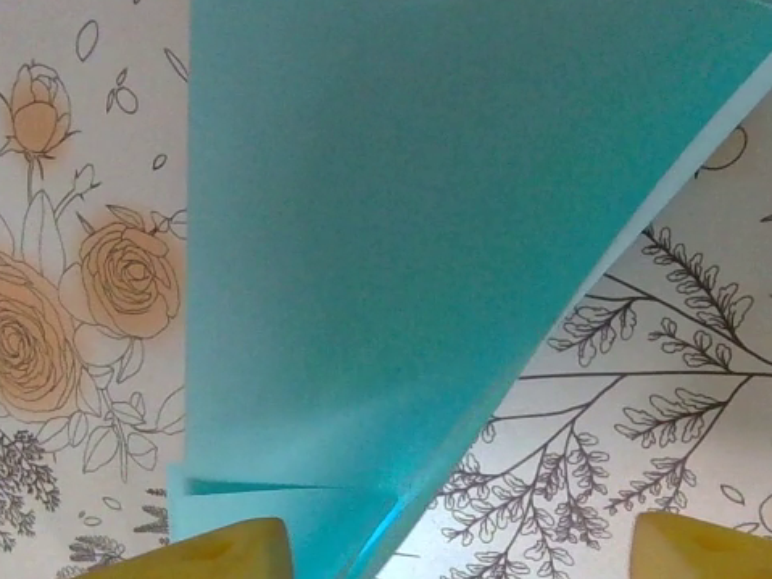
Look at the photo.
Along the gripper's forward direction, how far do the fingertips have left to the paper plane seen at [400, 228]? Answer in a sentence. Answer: Along the gripper's pointing direction, the paper plane seen at [400, 228] lies ahead of the fingertips by 1.5 inches.
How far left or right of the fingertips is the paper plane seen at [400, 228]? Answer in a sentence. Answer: For the fingers to line up with the paper plane seen at [400, 228], the hand should shift 0.4 inches left.
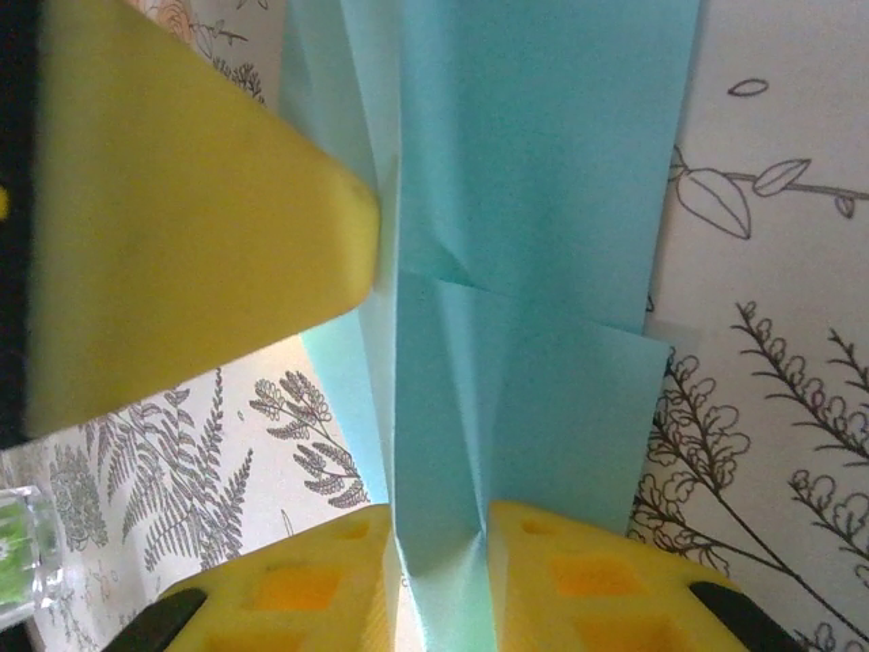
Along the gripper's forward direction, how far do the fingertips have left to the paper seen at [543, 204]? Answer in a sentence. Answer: Along the gripper's pointing direction, the paper seen at [543, 204] lies ahead of the fingertips by 0.5 inches.
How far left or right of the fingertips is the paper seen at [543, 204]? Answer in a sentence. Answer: For the fingers to line up with the paper seen at [543, 204], the hand should shift 0.6 inches right.
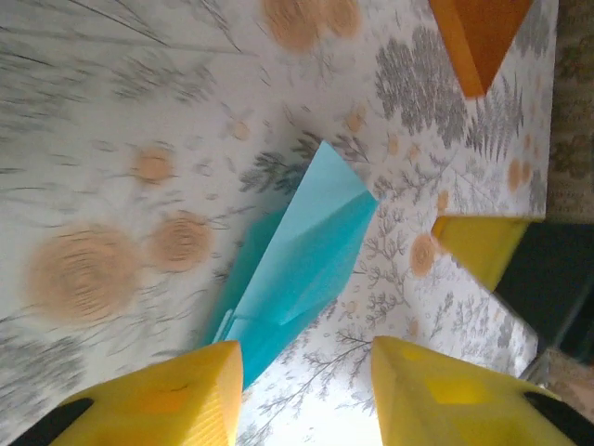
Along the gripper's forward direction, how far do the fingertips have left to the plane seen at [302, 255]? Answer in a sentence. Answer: Along the gripper's pointing direction, the plane seen at [302, 255] lies ahead of the fingertips by 4.3 inches.
